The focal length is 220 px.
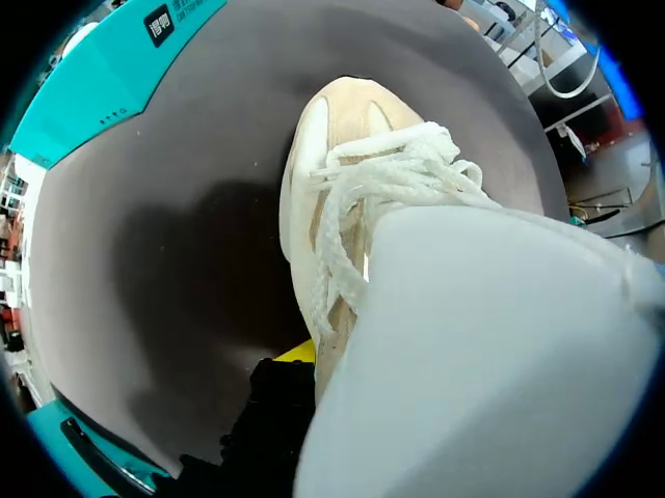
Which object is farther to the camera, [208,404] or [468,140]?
[468,140]

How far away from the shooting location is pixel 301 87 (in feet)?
0.510

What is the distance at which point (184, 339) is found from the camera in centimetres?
12.6

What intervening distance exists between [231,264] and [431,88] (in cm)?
26.9

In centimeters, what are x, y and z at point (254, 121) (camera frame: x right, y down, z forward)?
(-6.2, -10.7, 14.7)

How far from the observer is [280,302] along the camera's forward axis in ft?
0.456

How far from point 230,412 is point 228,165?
0.190m

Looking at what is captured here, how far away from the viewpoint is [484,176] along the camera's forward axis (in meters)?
0.172

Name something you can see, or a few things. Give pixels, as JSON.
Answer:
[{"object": "pale tongue", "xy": [354, 241]}, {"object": "laces", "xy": [394, 176]}]

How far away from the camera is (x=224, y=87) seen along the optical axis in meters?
0.147

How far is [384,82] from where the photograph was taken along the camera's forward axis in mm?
168

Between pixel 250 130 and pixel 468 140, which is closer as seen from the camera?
pixel 250 130

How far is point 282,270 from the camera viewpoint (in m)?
0.141

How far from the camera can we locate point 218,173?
0.140 meters

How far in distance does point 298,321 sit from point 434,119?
219 mm

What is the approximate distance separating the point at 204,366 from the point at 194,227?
10.2 centimetres

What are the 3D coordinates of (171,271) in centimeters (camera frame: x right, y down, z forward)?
(-11.5, 1.2, 13.0)

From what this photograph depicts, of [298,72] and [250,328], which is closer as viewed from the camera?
[250,328]
